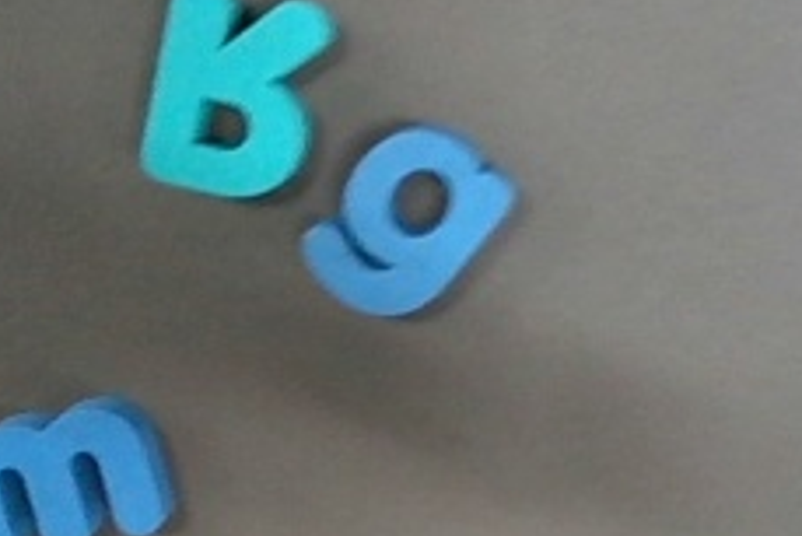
Estimate how far from the lens the blue letter at <372, 260> is. (Unit: millimeters) Leave out the unit.
Answer:
227
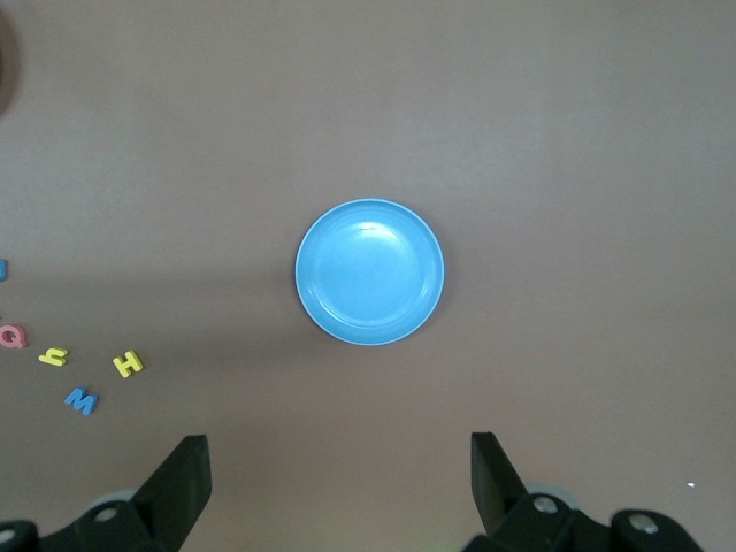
Estimate how far from the lens the blue plate at <369, 258> is. (Unit: millimeters) Leave out the unit.
Answer:
606
